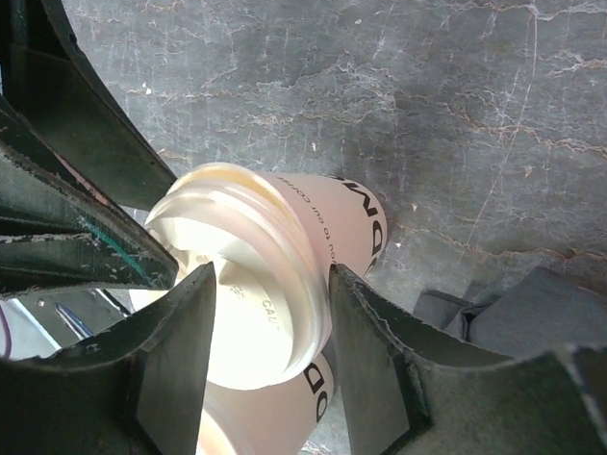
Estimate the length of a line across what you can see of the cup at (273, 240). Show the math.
True size ≈ 7.2 cm
Endpoints: (243, 167), (319, 352)
Size in pixels = √((319 − 243)² + (352 − 167)²) = 200 px
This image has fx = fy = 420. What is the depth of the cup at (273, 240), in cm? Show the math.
Depth = focal length × true size / size in pixels = 420 × 7.2 / 200 = 15.1 cm
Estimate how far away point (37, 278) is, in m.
0.142
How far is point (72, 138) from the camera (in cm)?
17.1
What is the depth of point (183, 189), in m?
0.155
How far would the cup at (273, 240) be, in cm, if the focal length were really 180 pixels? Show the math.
Depth = focal length × true size / size in pixels = 180 × 7.2 / 200 = 6.5 cm
